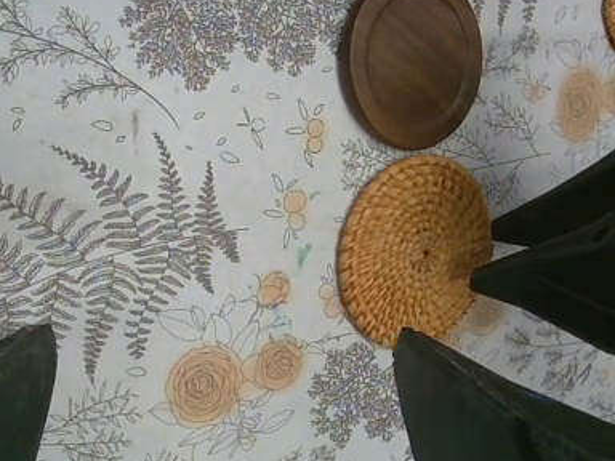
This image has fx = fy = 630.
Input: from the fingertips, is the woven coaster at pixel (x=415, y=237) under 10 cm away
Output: No
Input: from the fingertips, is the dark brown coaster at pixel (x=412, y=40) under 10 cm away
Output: No
